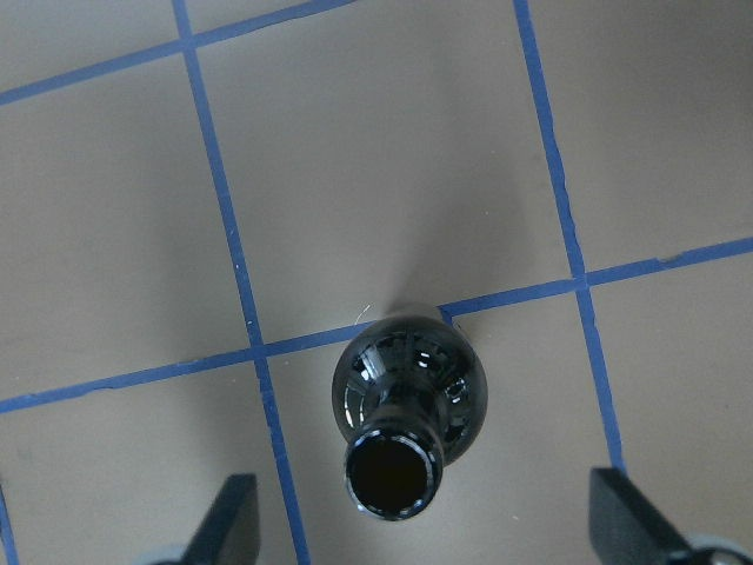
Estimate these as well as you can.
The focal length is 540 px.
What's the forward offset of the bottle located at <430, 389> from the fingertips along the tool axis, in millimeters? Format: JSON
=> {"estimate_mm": 63}
